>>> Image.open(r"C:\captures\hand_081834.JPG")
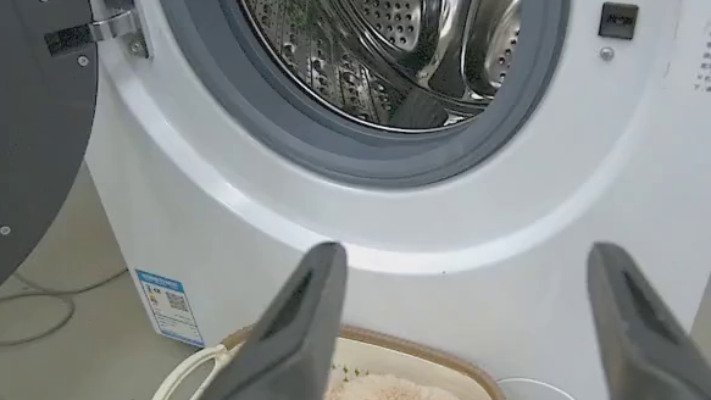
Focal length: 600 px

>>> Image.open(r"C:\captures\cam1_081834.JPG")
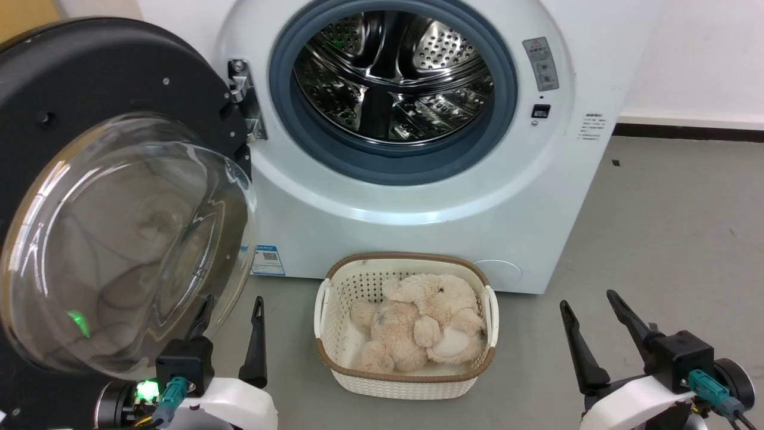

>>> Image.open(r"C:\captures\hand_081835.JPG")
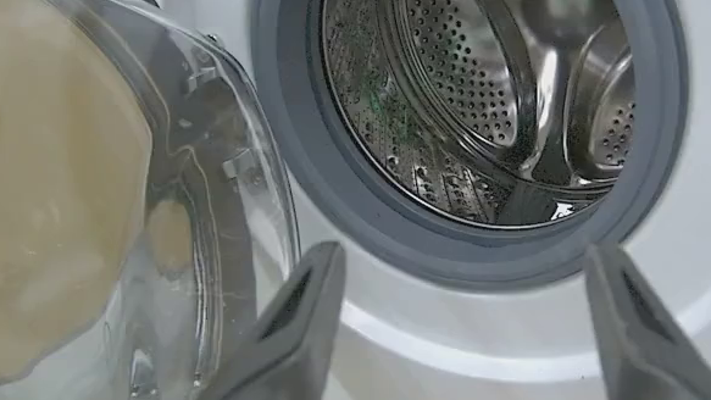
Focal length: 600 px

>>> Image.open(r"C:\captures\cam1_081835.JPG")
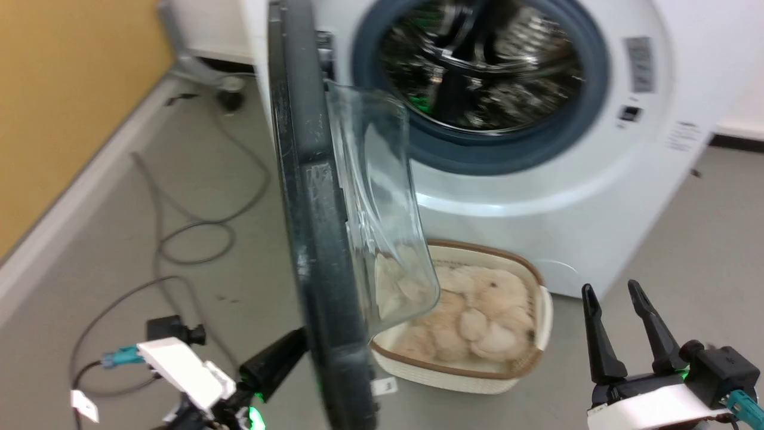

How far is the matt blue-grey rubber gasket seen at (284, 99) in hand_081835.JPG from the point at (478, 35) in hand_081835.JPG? 14.9 in or so.
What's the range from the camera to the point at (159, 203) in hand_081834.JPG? It's roughly 25.9 in from the lens.
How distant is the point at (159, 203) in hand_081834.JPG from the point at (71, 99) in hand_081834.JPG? That's roughly 6.1 in.
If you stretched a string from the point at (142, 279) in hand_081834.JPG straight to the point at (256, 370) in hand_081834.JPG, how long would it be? They're about 28.1 in apart.
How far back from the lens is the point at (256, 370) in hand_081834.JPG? Somewhere near 3.3 in.
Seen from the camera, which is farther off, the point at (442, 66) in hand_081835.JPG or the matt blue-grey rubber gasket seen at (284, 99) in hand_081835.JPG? My answer is the point at (442, 66) in hand_081835.JPG.
